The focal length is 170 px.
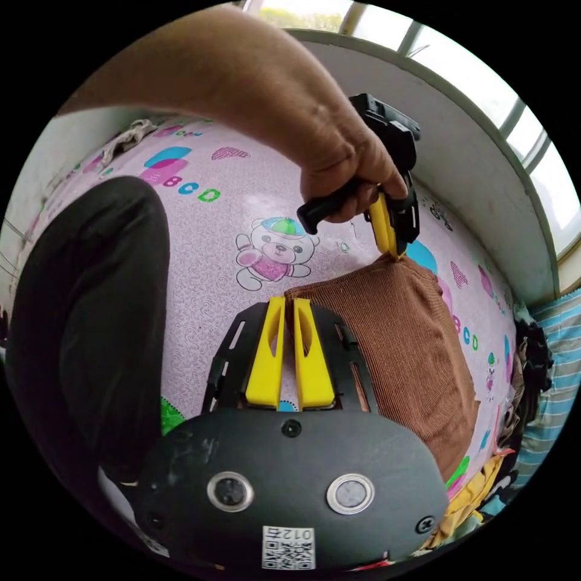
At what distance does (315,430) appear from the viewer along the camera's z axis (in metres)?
0.04

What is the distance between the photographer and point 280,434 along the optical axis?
42mm

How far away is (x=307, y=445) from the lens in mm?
40

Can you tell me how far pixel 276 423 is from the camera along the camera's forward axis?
45 mm

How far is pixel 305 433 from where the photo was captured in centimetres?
4.3

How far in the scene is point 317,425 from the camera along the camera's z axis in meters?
0.04

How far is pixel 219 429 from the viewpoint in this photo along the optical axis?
0.138ft

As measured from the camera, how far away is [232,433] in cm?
4.1
